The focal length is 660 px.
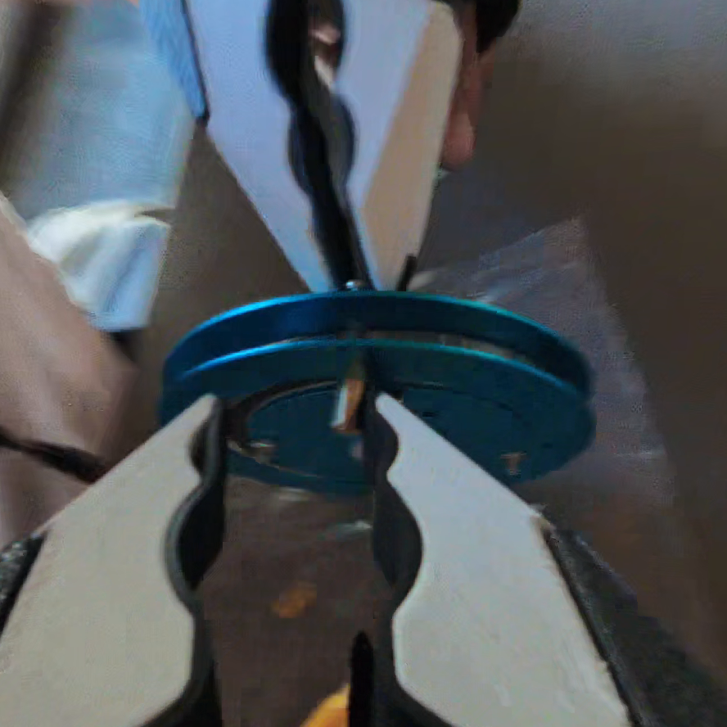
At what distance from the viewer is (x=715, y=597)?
0.661ft

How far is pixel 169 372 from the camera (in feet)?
0.545

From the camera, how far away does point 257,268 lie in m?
0.316

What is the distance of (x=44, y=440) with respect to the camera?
321 mm

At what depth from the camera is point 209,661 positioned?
0.227 ft

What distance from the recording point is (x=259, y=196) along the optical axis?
0.166 metres

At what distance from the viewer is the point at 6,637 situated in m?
0.070

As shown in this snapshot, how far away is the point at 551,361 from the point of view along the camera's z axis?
153 millimetres

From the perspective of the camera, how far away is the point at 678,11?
1.006 ft
